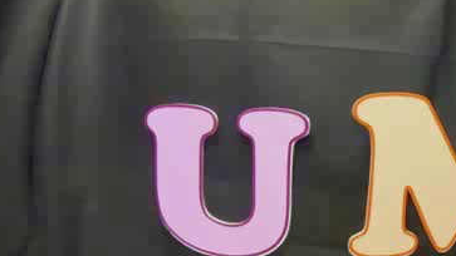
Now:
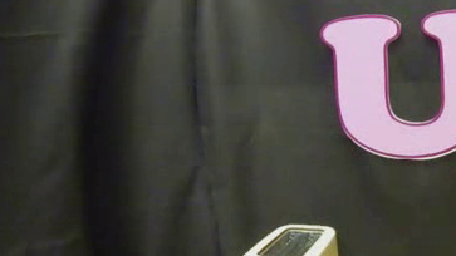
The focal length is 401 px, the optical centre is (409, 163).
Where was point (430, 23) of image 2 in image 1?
[245, 120]
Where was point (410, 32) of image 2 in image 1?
[225, 127]
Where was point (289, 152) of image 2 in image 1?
[110, 233]
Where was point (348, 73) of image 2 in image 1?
[167, 164]
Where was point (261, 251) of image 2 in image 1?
out of view
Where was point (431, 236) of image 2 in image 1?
out of view
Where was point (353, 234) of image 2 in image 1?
out of view
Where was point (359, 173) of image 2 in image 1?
out of view
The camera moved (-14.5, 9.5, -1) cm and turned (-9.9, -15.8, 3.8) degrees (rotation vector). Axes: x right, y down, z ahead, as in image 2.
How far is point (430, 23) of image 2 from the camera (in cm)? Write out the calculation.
Match in image 1: (245, 120)
Lens distortion: too large to triangulate
Estimated depth ~ 69.4 cm
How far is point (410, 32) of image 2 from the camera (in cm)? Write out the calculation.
Match in image 1: (225, 127)
Lens distortion: too large to triangulate
Estimated depth ~ 70.6 cm
